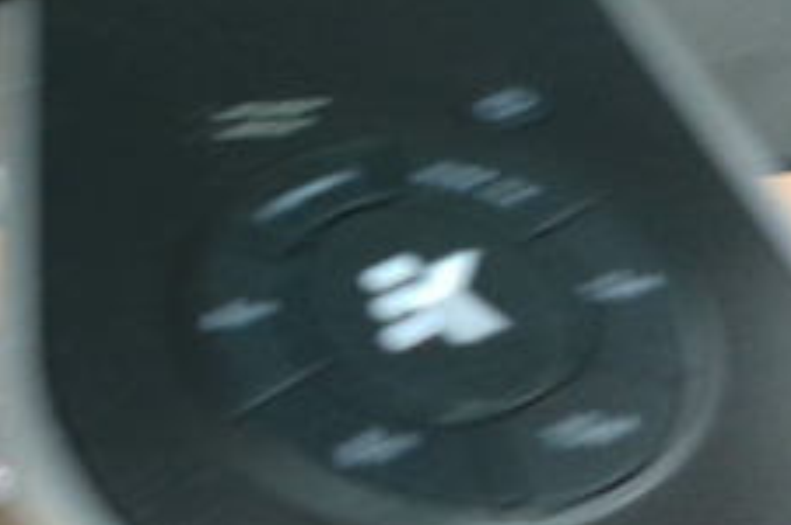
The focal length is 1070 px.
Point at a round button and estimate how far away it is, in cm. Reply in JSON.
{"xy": [449, 330], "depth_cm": 14.0}
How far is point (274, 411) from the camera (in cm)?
13.1
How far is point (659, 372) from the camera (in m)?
0.137
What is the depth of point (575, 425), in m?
0.131
